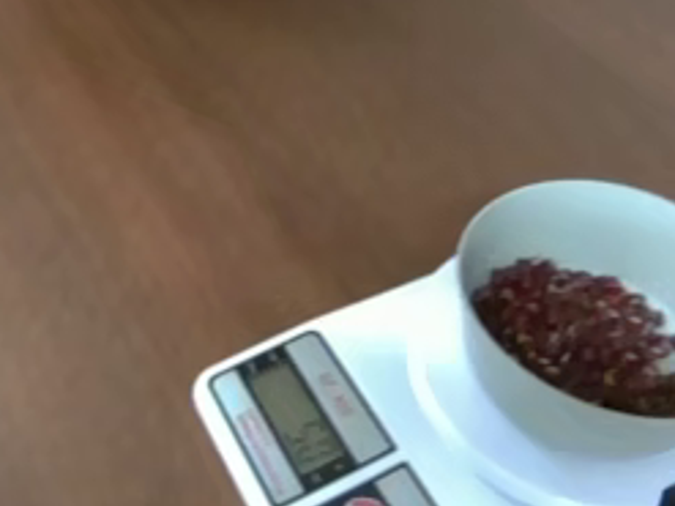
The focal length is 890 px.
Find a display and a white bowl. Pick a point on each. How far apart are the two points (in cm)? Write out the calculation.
Display: at (307, 436), depth ≈ 37.1 cm
White bowl: at (605, 228), depth ≈ 38.3 cm
Gap across the image ≈ 15.6 cm
Depth gap = 38.3 - 37.1 = 1.2 cm
Total distance = √(gap across the image² + depth gap²) = √(15.6² + 1.2²) = 15.6 cm
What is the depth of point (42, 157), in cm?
52.3
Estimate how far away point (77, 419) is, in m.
0.396
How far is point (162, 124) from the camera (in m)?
0.546
